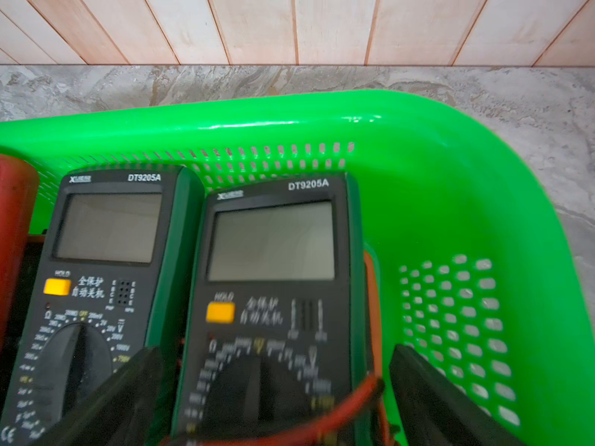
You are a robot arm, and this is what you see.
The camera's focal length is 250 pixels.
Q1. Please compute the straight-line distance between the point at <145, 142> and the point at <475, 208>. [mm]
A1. 164 mm.

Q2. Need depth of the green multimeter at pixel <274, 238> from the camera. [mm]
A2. 119 mm.

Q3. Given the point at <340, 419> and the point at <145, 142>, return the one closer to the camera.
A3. The point at <340, 419>.

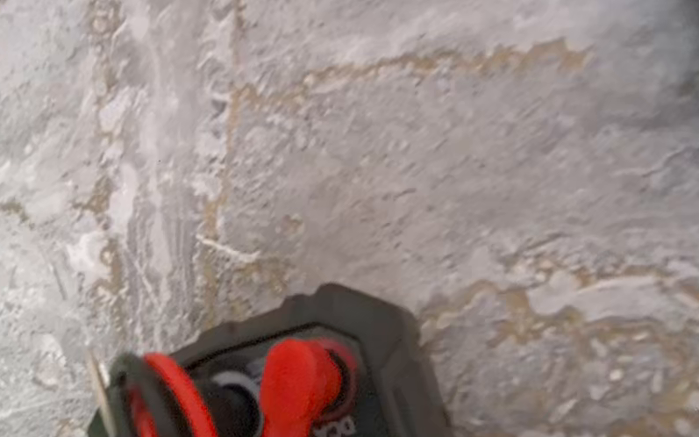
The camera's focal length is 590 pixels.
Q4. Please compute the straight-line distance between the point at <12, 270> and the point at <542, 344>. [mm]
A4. 137 mm.

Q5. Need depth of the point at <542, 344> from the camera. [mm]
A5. 118 mm.

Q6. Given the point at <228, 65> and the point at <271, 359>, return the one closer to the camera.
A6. The point at <271, 359>.

